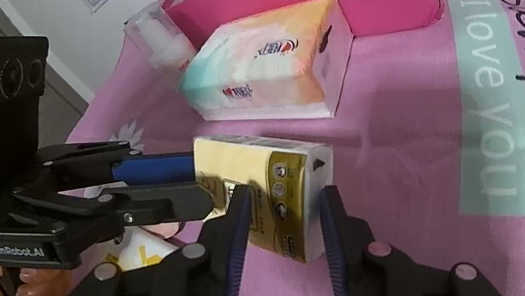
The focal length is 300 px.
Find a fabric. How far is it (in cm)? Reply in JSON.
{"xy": [508, 136], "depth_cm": 13.0}
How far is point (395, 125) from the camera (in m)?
0.176
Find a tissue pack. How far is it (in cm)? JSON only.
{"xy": [279, 63], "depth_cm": 18.5}
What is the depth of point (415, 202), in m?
0.140
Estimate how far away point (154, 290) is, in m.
0.060
